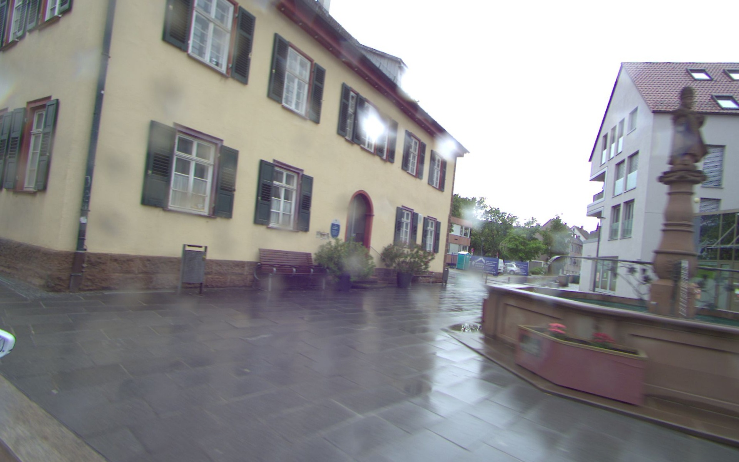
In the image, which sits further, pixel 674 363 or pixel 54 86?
pixel 54 86

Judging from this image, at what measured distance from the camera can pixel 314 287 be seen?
10.7m

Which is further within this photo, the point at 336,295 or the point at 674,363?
the point at 336,295

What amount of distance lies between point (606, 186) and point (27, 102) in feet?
104

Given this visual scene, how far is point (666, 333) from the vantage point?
4.50 meters

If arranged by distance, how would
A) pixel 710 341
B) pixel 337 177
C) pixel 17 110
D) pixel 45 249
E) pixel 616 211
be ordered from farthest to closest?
pixel 616 211
pixel 337 177
pixel 17 110
pixel 45 249
pixel 710 341

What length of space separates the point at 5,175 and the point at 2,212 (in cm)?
75

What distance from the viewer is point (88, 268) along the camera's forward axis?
638cm

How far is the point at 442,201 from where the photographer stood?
64.3 feet

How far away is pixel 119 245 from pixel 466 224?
204 ft

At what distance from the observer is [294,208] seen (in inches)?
419

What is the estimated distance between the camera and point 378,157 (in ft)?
46.0

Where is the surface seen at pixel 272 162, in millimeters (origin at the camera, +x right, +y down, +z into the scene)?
(-2546, -1955, 9770)

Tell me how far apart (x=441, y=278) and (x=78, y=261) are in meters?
16.2

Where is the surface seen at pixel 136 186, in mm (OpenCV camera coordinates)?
(-4330, -977, 7015)

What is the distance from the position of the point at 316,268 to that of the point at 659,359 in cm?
854

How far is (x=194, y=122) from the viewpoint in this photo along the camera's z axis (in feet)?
25.8

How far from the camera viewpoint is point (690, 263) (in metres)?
6.43

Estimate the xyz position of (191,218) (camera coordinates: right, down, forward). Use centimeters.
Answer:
(-376, -45, 796)

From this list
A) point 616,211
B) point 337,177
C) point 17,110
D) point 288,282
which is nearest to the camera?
point 17,110

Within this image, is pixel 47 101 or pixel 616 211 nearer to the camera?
pixel 47 101

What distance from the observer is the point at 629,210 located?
80.7 feet

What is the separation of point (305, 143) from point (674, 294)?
8.90 m
